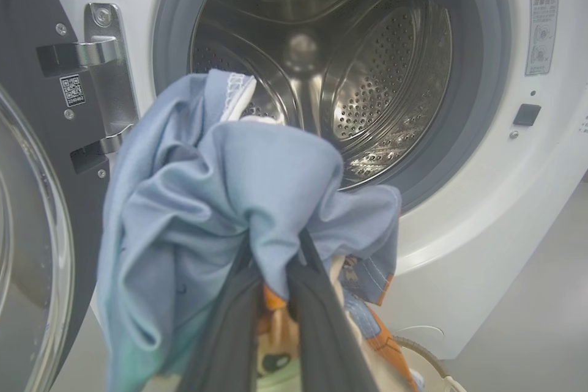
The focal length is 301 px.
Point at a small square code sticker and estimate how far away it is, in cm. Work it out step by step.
Location: (71, 89)
Endpoints: (69, 76), (77, 105)
Span in the image = sqrt((77 - 69)^2 + (105 - 76)^2) = 30 px
True span ≈ 2.1 cm
Depth = focal length * true span / span in the image = 301 * 2.1 / 30 = 21.1 cm
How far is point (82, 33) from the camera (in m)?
0.24
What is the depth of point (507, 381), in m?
0.54
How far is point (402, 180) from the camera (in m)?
0.37
